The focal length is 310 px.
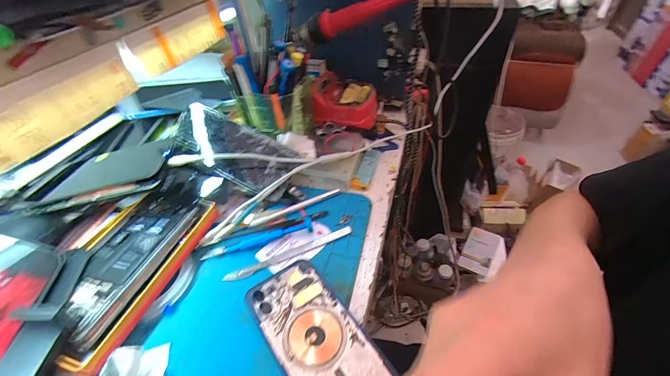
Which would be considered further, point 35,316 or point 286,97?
point 286,97

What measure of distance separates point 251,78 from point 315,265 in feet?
0.738

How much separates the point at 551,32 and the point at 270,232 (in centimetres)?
209.1

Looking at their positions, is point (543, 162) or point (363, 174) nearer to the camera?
point (363, 174)

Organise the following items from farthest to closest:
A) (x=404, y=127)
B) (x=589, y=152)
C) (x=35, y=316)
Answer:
(x=589, y=152) → (x=404, y=127) → (x=35, y=316)

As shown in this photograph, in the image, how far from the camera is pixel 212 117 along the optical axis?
0.381 meters

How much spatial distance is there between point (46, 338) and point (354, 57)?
466 millimetres

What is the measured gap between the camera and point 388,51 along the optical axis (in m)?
0.461

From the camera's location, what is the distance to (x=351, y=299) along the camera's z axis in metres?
0.281

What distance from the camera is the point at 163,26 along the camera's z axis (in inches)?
12.43

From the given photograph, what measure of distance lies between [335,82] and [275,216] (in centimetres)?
25.7

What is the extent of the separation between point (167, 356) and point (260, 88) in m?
0.286

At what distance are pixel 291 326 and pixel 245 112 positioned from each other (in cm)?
26.3

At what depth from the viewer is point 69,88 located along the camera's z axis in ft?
0.792

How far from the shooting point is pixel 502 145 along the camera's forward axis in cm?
141.4

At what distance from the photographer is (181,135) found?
37.5cm

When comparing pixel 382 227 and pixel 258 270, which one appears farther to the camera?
pixel 382 227

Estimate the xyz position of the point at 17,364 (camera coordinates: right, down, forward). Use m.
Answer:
(-0.226, 0.126, 0.218)

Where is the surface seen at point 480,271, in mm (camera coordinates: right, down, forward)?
(545, 314, 1142)

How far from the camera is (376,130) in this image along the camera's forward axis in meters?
0.496

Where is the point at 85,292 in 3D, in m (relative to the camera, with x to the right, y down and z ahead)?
(-0.225, 0.094, 0.275)

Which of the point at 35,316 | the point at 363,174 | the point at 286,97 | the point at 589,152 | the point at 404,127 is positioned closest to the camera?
the point at 35,316

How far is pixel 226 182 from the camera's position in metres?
0.375
